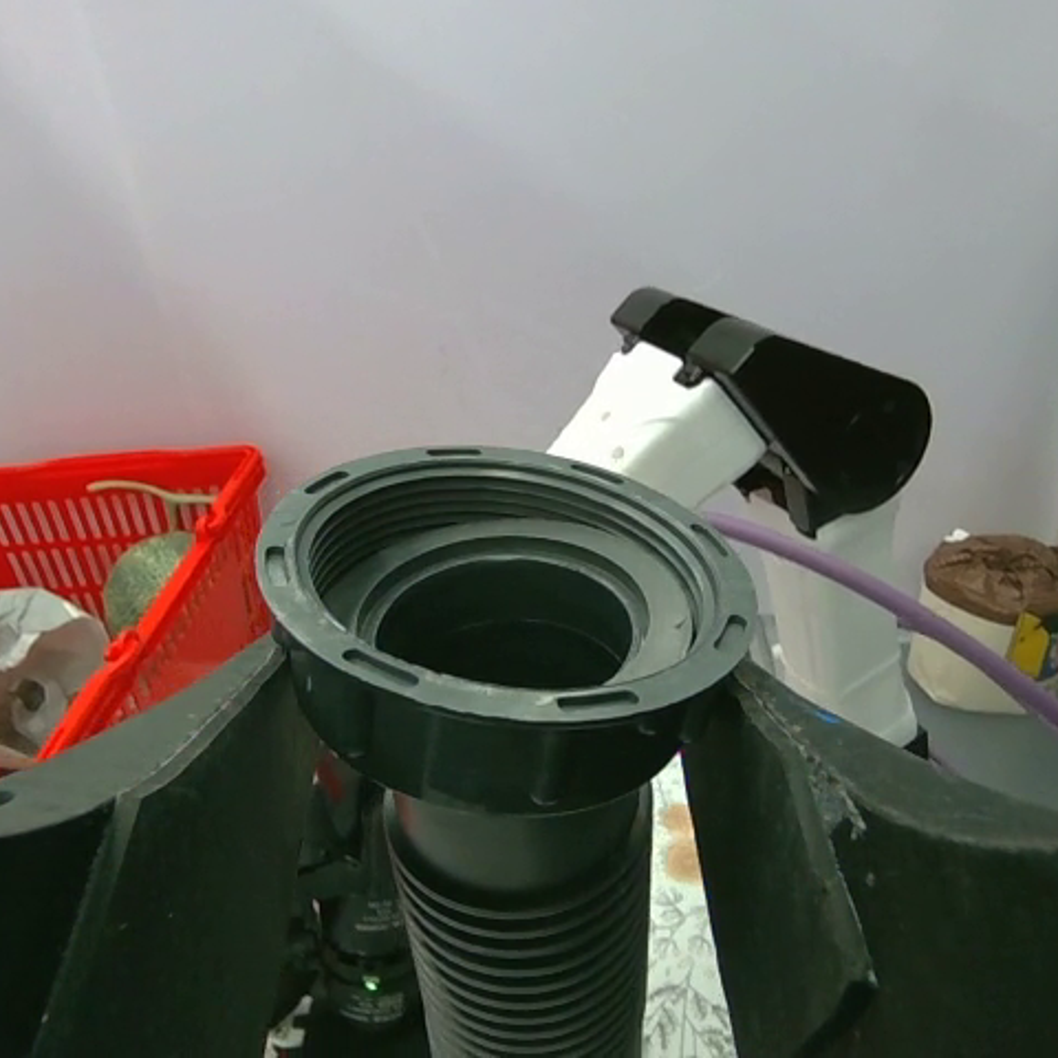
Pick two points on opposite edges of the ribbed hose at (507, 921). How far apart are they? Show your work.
Actual span ≈ 4.0 cm
Opposite edges: (406, 921), (649, 921)
Apparent span = 649 - 406 = 243 px
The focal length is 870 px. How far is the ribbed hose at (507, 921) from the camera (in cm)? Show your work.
Distance from the camera = focal length × actual span / apparent span = 870 × 4.0 / 243 = 14.3 cm
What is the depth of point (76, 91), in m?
0.661
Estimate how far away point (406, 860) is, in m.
0.128
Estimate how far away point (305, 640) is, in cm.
10.3
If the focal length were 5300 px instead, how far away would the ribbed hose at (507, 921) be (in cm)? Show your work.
Distance from the camera = focal length × actual span / apparent span = 5300 × 4.0 / 243 = 87.2 cm
